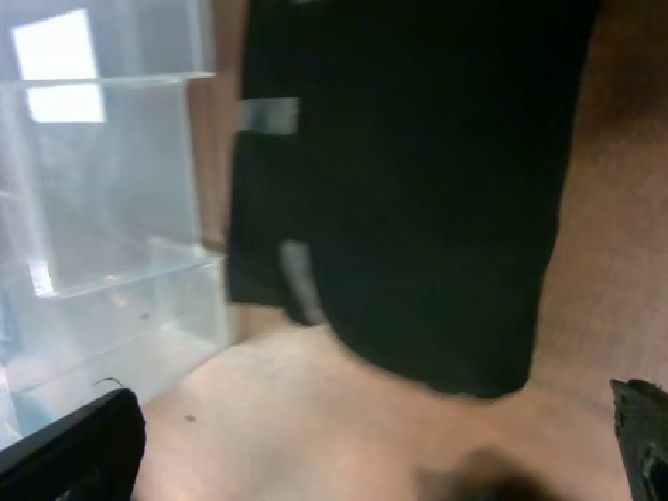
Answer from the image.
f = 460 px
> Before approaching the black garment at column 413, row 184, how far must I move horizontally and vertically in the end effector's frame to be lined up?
0.6 in to the right, 1.1 in up
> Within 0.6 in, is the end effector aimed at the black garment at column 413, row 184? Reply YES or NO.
NO
